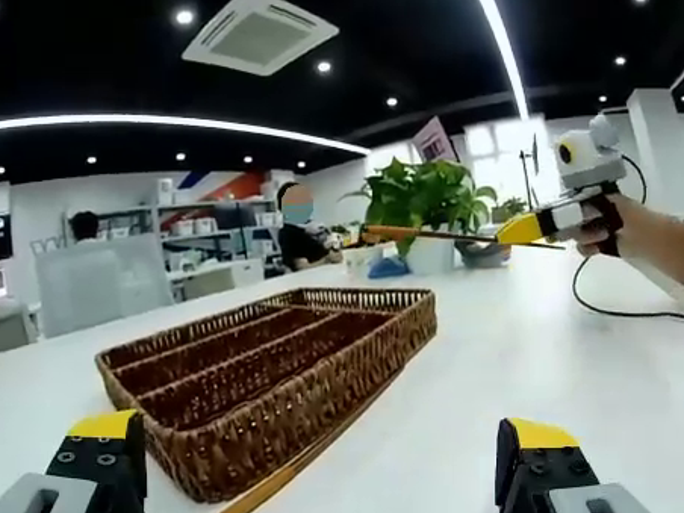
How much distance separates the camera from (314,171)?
5548 mm

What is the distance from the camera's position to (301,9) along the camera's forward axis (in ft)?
5.598

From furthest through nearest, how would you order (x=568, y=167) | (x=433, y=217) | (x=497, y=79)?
(x=497, y=79)
(x=433, y=217)
(x=568, y=167)

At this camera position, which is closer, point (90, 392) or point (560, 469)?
point (560, 469)

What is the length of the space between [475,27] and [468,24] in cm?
9.9

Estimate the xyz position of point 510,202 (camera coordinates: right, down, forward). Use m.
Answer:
(2.043, -0.662, 3.440)

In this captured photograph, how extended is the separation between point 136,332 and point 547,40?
3967 millimetres

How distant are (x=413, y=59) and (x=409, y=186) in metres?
2.895

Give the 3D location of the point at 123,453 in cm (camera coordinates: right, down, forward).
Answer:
(-6.2, 5.6, 6.2)

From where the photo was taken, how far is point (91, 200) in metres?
3.328

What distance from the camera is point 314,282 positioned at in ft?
3.312

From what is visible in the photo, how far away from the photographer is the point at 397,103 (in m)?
3.929

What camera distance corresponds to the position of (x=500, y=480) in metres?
0.076

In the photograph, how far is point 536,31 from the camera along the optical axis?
2.136 m

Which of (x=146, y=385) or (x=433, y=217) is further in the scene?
(x=433, y=217)

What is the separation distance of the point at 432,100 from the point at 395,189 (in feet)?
12.564

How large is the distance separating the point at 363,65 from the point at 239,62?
4.424 ft

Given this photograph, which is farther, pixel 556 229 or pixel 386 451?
pixel 556 229

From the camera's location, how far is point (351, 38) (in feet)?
7.911

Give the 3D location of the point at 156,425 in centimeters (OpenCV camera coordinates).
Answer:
(-10.2, 9.5, 13.8)

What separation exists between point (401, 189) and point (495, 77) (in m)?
3.652

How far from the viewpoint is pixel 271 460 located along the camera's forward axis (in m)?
0.166

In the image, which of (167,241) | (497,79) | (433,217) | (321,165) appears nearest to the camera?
(433,217)
